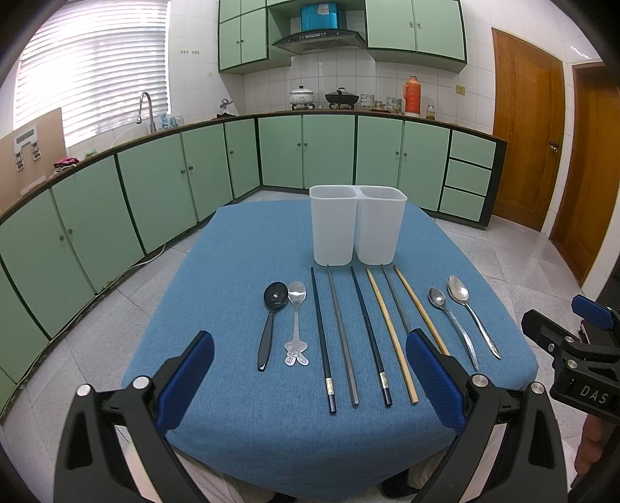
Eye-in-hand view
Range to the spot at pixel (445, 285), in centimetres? ~36.0 cm
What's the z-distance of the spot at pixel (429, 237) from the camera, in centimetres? ~49.2 cm
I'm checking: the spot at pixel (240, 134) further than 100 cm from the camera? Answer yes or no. yes
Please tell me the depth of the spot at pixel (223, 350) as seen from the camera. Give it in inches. ~10.7 in
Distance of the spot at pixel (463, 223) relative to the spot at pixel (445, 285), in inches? ~66.7 in
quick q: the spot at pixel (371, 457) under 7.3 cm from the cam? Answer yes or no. no
